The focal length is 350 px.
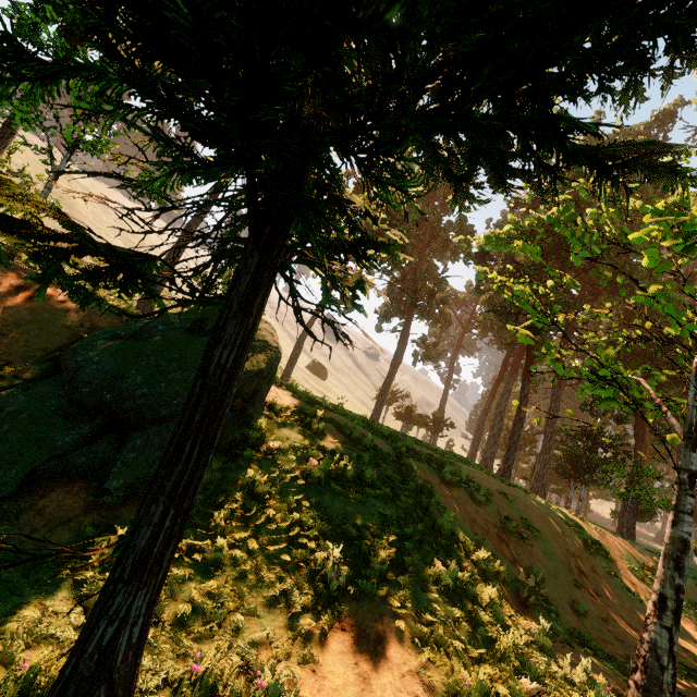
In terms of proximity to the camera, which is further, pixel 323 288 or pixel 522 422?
pixel 522 422

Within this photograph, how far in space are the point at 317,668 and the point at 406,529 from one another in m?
3.11

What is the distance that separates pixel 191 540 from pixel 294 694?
105 inches

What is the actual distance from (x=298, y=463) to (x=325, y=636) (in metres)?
3.54

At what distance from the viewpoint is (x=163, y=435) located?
21.4ft

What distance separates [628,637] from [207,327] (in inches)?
609

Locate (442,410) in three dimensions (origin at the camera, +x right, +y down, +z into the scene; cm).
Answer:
(1189, 777, 4400)

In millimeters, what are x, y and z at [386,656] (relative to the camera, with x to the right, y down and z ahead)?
(477, 3907, 4426)

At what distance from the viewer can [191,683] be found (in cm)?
356

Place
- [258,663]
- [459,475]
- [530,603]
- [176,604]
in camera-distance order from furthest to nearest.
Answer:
1. [459,475]
2. [530,603]
3. [176,604]
4. [258,663]

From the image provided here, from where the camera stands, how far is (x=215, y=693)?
350cm

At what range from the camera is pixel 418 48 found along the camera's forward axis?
1.13 metres

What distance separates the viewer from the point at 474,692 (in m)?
4.09

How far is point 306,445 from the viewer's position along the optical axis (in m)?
8.39

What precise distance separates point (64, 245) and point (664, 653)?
1064 cm

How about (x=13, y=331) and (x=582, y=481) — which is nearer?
(x=13, y=331)

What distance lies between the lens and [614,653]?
906cm

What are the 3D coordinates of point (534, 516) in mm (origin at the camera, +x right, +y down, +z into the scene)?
(7364, 6673, 13820)

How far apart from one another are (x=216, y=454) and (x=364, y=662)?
4.42 meters

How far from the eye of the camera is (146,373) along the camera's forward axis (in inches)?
271

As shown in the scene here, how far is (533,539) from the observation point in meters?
12.4

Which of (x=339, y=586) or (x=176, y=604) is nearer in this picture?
(x=176, y=604)

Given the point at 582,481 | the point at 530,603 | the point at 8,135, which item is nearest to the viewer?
the point at 530,603
